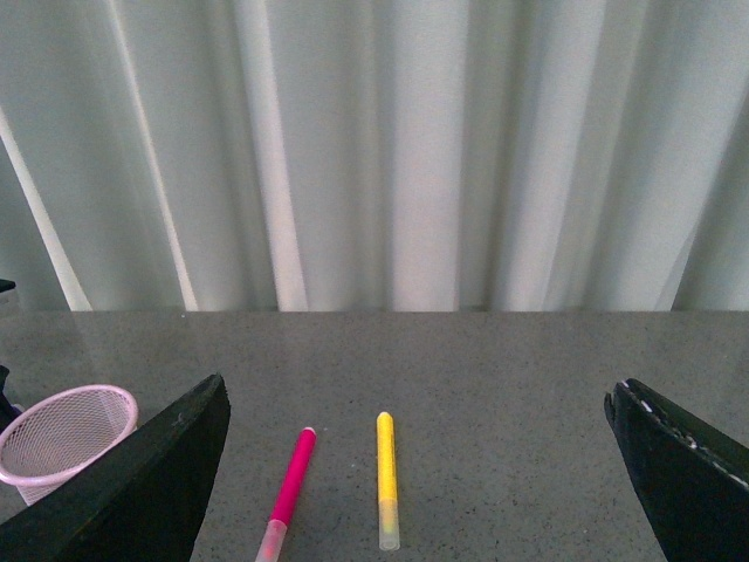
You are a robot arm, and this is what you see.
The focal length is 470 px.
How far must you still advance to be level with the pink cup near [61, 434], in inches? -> Something like 7.2 in.
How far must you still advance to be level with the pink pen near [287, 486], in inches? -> Something like 7.0 in.
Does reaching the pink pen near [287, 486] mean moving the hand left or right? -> From what I can see, left.
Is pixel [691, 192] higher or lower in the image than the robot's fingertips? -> In the image, pixel [691, 192] appears higher than the robot's fingertips.
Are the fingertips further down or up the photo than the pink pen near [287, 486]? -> In the photo, the fingertips appear further up.
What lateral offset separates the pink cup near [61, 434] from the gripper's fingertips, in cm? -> 25.9 cm to the left or so.
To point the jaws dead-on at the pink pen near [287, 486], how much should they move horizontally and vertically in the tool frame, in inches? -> You'd move 3.2 in to the left and 10.6 in down.
